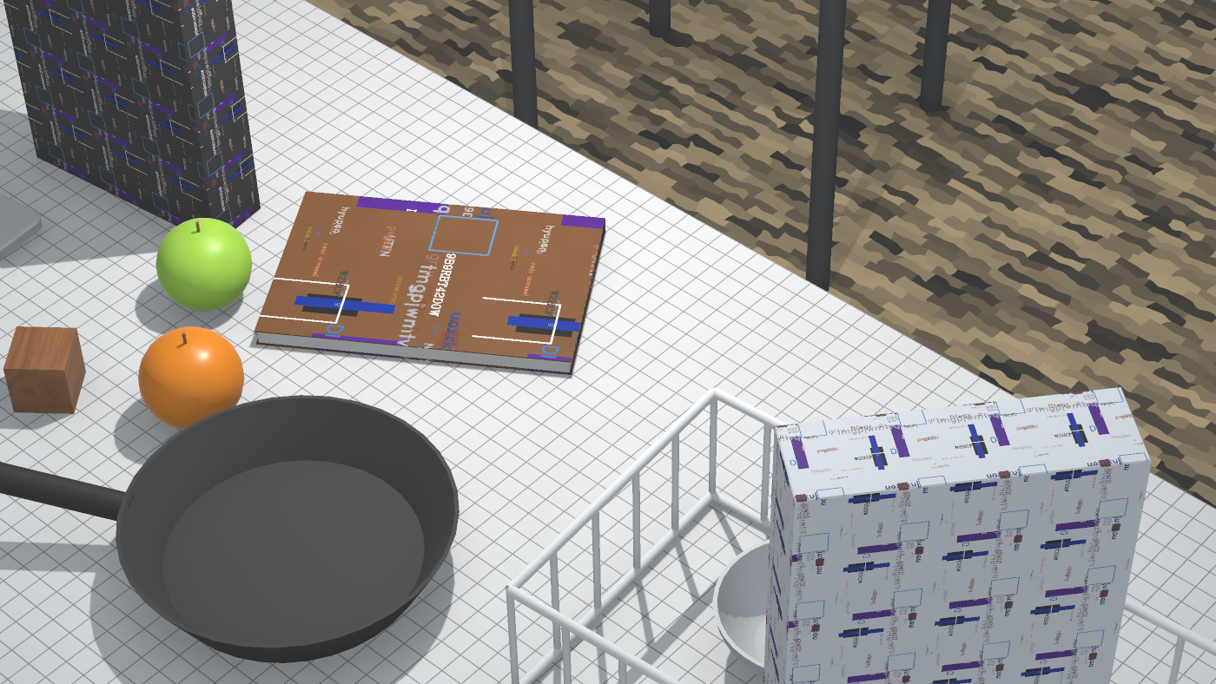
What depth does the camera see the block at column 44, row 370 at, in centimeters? 191 centimetres
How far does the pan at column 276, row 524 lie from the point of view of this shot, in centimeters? 185 centimetres
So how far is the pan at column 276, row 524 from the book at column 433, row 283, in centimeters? 27 centimetres
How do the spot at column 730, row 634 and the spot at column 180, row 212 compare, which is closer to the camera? The spot at column 730, row 634
